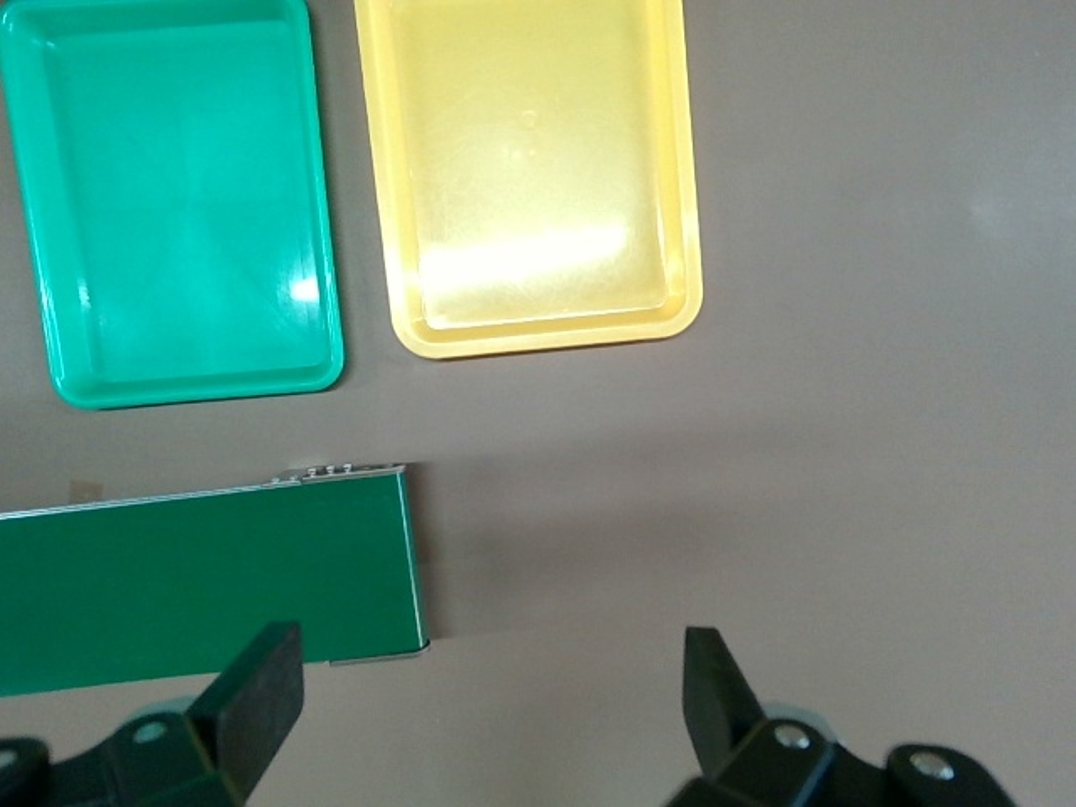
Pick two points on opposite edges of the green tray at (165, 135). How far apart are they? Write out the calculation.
Physical size ≈ 25.2 cm
Edge pixels: (25, 210), (323, 178)
Apparent size = sqrt((323 - 25)^2 + (210 - 178)^2) = 300 px
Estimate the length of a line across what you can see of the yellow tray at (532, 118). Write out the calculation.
Physical size ≈ 26.5 cm
Edge pixels: (377, 180), (692, 157)
Apparent size = sqrt((692 - 377)^2 + (180 - 157)^2) = 316 px
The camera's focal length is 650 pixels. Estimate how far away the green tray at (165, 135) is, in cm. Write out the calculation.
Depth = focal length * physical size / apparent size = 650 * 25.2 / 300 = 54.6 cm
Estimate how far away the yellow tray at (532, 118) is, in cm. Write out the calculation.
Depth = focal length * physical size / apparent size = 650 * 26.5 / 316 = 54.5 cm
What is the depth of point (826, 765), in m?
0.098
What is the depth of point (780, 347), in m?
0.583
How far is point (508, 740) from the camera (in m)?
0.618
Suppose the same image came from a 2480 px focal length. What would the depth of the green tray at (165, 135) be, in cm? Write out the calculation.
Depth = focal length * physical size / apparent size = 2480 * 25.2 / 300 = 208.3 cm
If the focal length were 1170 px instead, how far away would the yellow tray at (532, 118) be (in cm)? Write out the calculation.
Depth = focal length * physical size / apparent size = 1170 * 26.5 / 316 = 98.1 cm
